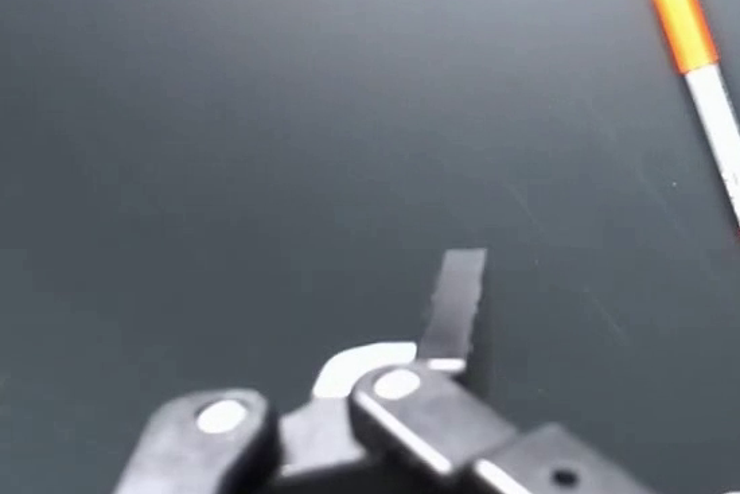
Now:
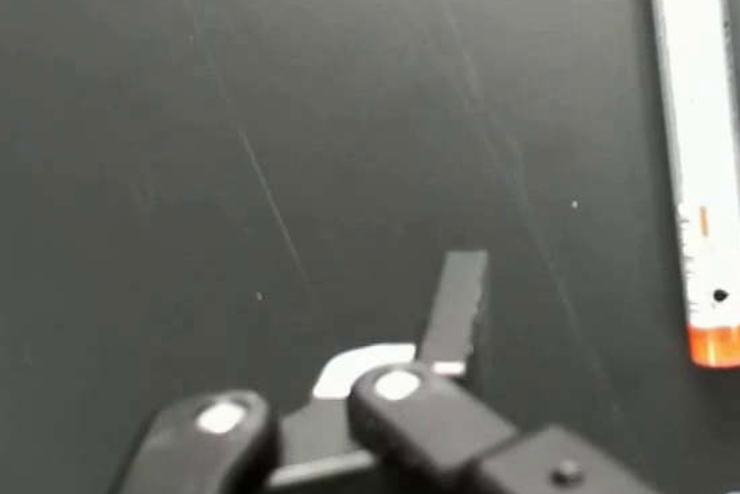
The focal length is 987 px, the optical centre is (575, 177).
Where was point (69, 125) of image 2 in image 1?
[428, 204]
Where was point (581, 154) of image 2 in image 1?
[671, 160]
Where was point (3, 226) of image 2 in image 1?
[407, 258]
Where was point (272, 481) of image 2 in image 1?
on the gripper
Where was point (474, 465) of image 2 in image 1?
on the gripper
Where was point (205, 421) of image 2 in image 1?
on the gripper
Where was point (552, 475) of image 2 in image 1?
on the gripper
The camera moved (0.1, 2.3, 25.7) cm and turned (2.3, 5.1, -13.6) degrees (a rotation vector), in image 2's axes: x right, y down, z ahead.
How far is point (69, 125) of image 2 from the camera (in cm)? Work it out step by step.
In image 1: (428, 204)
Lens distortion: small
With the camera's turn undone = (428, 204) rotated by (-2.3, -5.1, 13.6) degrees = (330, 198)
Disparity in x = 330 − 69 = 261 px
Pixels from centre = 330 − 575 = -245 px
Depth = (focal length × move right − pixels from centre × move ahead) ÷ disparity = (987 × 0.1 − (-245) × 25.7) ÷ 261 = (98.7 − (-6296.5)) ÷ 261 = 6395.2 ÷ 261 = 24.5 cm
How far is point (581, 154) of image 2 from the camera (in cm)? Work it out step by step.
In image 1: (671, 160)
Lens distortion: small
With the camera's turn undone = (671, 160) rotated by (-2.3, -5.1, 13.6) degrees = (580, 212)
Disparity in y = 212 − 154 = 58 px
Pixels from centre = 212 − 177 = 35 px
Depth = (focal length × move down − pixels from centre × move ahead) ÷ disparity = (987 × 2.3 − 35 × 25.7) ÷ 58 = (2270.1 − 899.5) ÷ 58 = 1370.6 ÷ 58 = 23.6 cm
